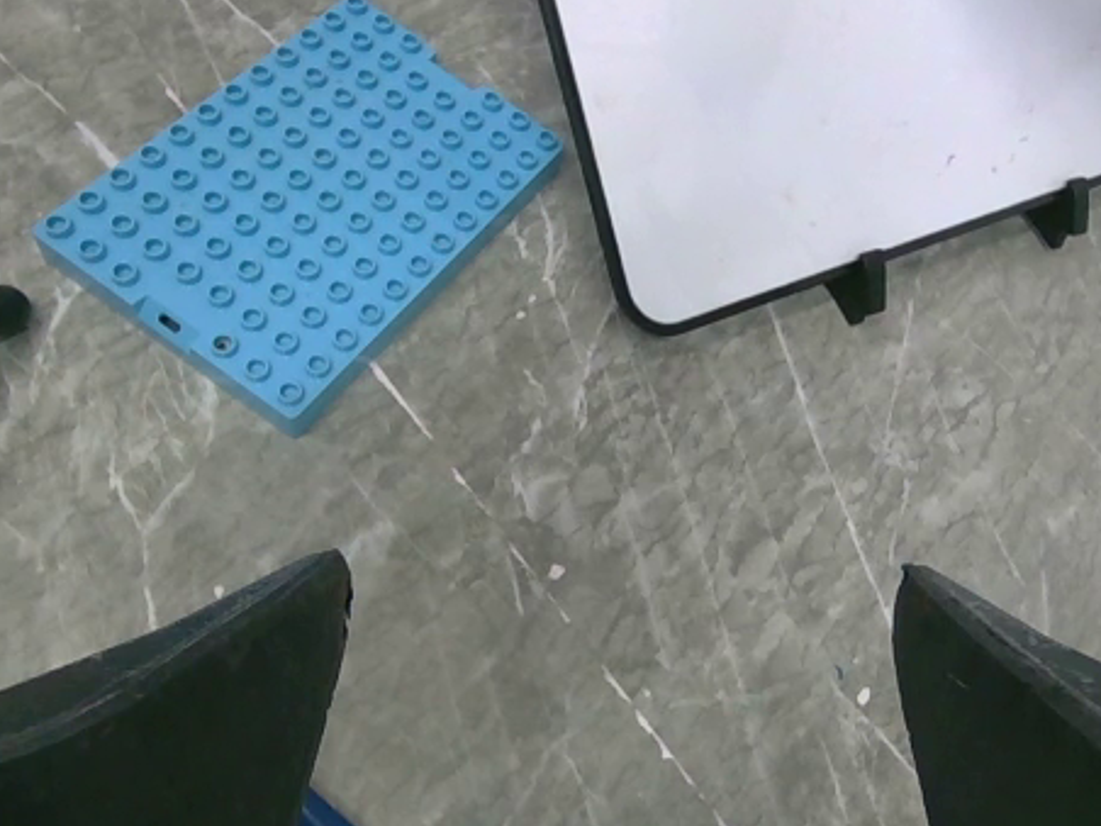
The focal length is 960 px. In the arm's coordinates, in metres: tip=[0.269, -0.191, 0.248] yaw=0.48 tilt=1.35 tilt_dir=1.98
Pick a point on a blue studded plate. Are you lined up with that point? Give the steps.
Blue studded plate: at (274, 237)
Going straight down, the gripper lands at: (468, 783)
Gap right in the picture ≈ -0.104 m
Gap up in the picture ≈ 0.206 m
Picture right, in the arm's axes = (cos(yaw), sin(yaw)) = (cos(0.48), sin(0.48)) = (0.887, 0.462)
Picture up, in the arm's axes = (-sin(yaw), cos(yaw)) = (-0.462, 0.887)
Move = gap right · picture right + gap up · picture up = -0.104 · (0.887, 0.462) + 0.206 · (-0.462, 0.887) = (-0.187, 0.135) m
New position = tip + move = (0.269, -0.191) + (-0.187, 0.135) = (0.082, -0.056) m
Distance to move = √((-0.187)² + 0.135²) = 0.231 m
Lined up (within 0.02 m)? 0.231 ≥ 0.02, so no
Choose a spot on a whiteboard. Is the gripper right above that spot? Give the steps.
Whiteboard: at (819, 71)
Going straight down, the gripper lands at: (468, 783)
Gap right in the picture ≈ 0.114 m
Gap up in the picture ≈ 0.293 m
Picture right, in the arm's axes = (cos(yaw), sin(yaw)) = (cos(0.48), sin(0.48)) = (0.887, 0.462)
Picture up, in the arm's axes = (-sin(yaw), cos(yaw)) = (-0.462, 0.887)
Move = gap right · picture right + gap up · picture up = 0.114 · (0.887, 0.462) + 0.293 · (-0.462, 0.887) = (-0.034, 0.313) m
New position = tip + move = (0.269, -0.191) + (-0.034, 0.313) = (0.235, 0.122) m
Distance to move = √((-0.034)² + 0.313²) = 0.315 m
Lined up (within 0.02 m)? 0.315 ≥ 0.02, so no
